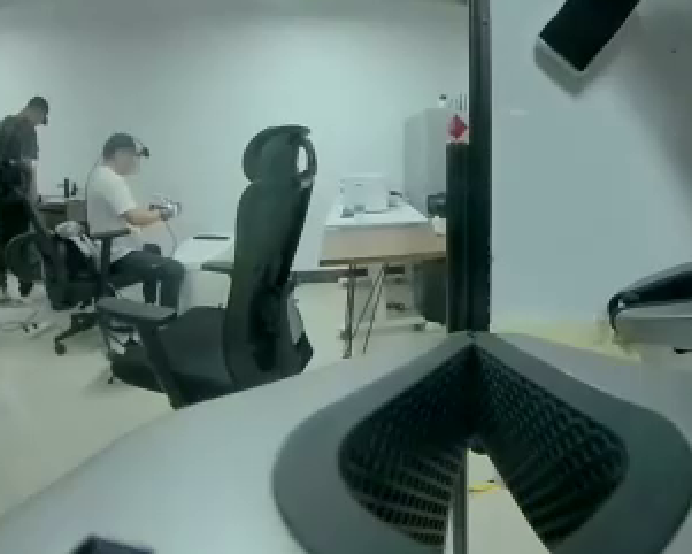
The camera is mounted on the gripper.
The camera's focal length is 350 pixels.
What depth would a depth sensor at the camera report for point [408, 5]?
A. 9.32 m
B. 2.62 m
C. 4.94 m
=> B
Tell me how far into the scene point [171, 106] sits, measured from the camera.
A. 2.98 m
B. 0.41 m
C. 0.79 m
D. 1.54 m
=> A
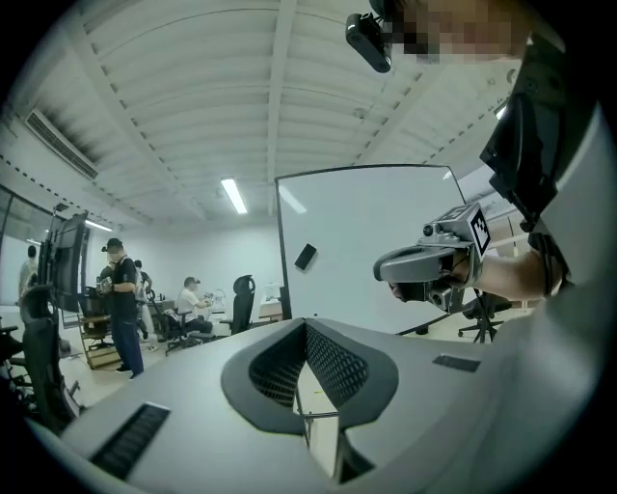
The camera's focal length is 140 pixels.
What depth would a depth sensor at the camera report for point [312, 129]?
A. 3.11 m
B. 5.83 m
C. 10.91 m
D. 1.66 m
=> D
Tell me how far into the scene point [325, 133] sits, measured from the camera.
A. 1.04 m
B. 0.37 m
C. 0.62 m
D. 1.74 m
=> D
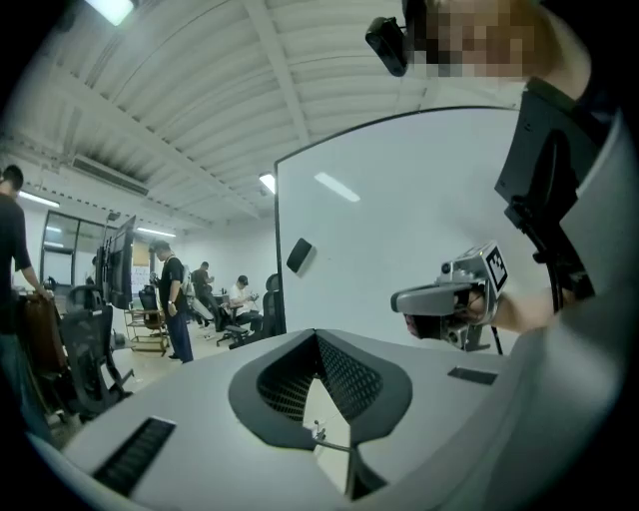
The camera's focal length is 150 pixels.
What depth would a depth sensor at the camera report for point [355, 141]?
A. 0.34 m
B. 0.48 m
C. 0.68 m
D. 0.24 m
=> B
Tell me how far into the scene point [317, 259] sits, measured from the camera.
A. 0.14 m
B. 0.50 m
C. 0.07 m
D. 0.27 m
=> B
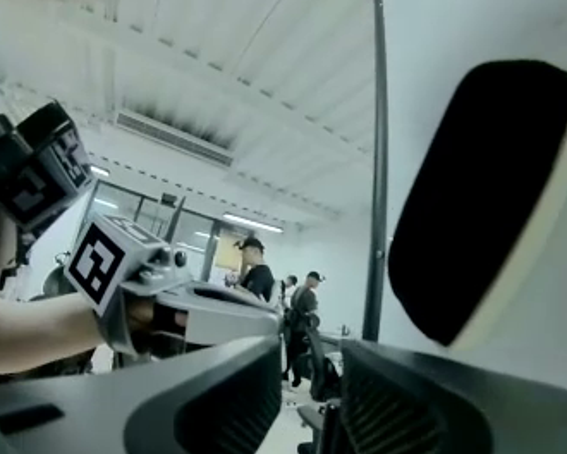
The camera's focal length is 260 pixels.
What depth would a depth sensor at the camera report for point [251, 122]?
A. 0.62 m
B. 2.74 m
C. 1.30 m
D. 5.77 m
=> B
Tell me how far into the scene point [341, 79] sits, measured from the camera.
A. 1.19 m
B. 1.94 m
C. 3.15 m
D. 0.73 m
=> B
